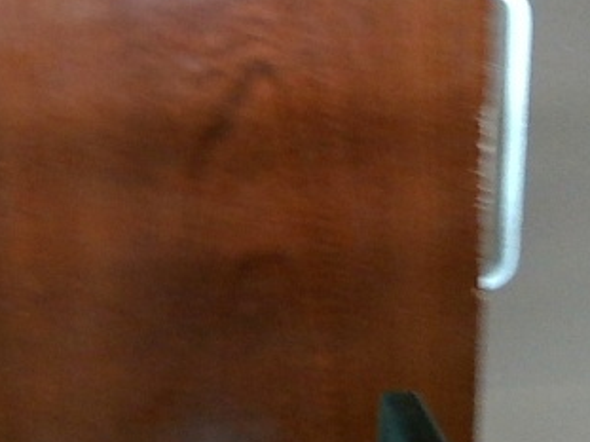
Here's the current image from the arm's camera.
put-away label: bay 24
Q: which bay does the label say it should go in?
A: bay 24
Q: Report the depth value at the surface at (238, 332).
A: 36.4 cm
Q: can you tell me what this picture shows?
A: a blurry close-up of a reddish-brown wood-look panel with a pale metallic handle along its right edge, a plain grey area beyond it and a dark tip poking in at the bottom.
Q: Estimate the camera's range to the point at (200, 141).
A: 32.6 cm
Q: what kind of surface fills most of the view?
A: reddish-brown wood-look surface
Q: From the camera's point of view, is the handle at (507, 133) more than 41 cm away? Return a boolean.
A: true
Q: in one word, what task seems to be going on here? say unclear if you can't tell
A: unclear
